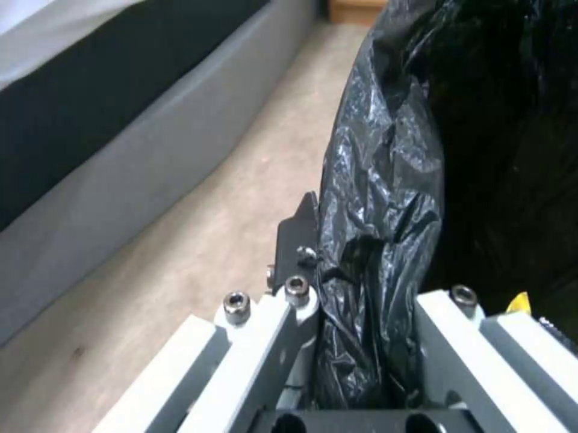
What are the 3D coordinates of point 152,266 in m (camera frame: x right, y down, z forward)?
(-0.270, 0.069, 0.587)

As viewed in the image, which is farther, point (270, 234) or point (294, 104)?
point (294, 104)

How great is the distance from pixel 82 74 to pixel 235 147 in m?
0.365

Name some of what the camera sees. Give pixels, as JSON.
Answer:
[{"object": "bunched liner", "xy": [386, 181]}]

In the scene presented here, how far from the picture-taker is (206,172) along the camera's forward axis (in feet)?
2.430

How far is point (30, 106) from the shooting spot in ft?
1.446

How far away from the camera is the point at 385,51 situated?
5.10 inches

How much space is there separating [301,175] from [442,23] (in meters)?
0.517

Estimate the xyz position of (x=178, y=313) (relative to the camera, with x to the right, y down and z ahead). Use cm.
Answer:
(-18.9, 12.2, 50.9)

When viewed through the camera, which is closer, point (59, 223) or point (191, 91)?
point (59, 223)

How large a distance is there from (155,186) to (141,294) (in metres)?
0.195

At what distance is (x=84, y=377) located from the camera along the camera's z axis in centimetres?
47.0

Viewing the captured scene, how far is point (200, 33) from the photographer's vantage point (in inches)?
25.65

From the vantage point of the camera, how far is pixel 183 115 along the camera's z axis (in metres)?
0.648

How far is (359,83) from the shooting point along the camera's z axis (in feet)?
0.418

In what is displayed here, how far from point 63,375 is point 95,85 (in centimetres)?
37.4

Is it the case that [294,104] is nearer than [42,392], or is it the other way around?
[42,392]

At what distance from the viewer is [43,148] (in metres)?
0.471
